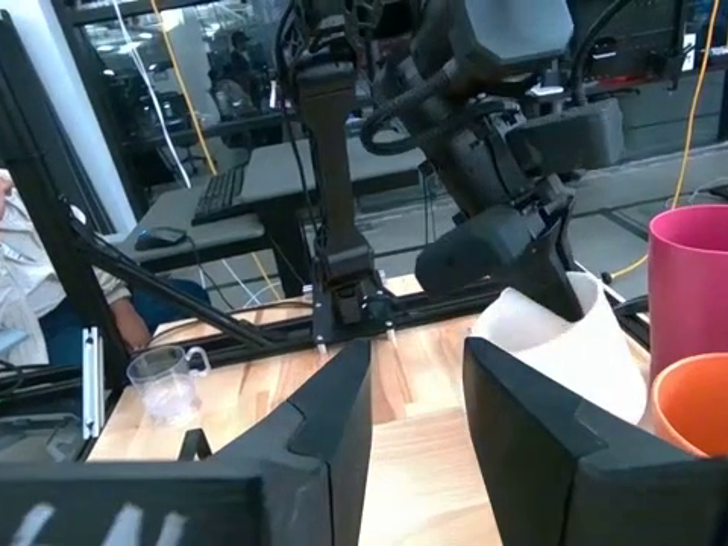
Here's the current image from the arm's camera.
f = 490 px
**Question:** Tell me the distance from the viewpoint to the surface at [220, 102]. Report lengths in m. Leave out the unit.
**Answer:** 3.653

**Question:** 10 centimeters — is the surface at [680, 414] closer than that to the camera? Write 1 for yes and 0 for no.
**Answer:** 0

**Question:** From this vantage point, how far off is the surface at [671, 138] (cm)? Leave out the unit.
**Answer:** 363.8

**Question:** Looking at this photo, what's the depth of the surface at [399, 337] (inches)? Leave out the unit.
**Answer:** 29.2

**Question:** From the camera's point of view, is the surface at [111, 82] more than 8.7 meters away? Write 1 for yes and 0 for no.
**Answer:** 0

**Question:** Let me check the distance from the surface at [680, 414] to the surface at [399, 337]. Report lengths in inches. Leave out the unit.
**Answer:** 20.7

